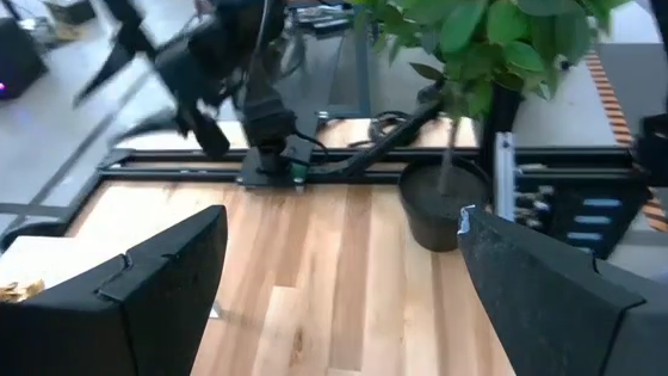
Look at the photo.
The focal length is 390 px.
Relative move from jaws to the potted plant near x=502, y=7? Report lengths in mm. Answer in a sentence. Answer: The fingertips will meet the potted plant near x=502, y=7 after a gripper-frame move of 130mm right, 67mm up and 208mm forward.
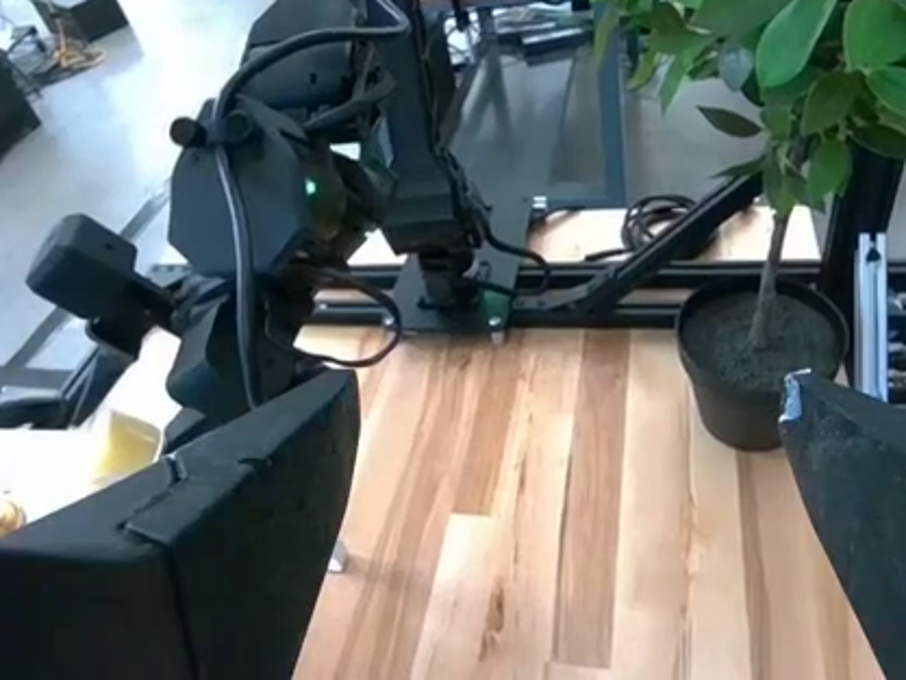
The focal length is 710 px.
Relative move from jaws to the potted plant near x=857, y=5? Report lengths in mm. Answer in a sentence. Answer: The fingertips will meet the potted plant near x=857, y=5 after a gripper-frame move of 128mm right, 69mm up and 207mm forward.
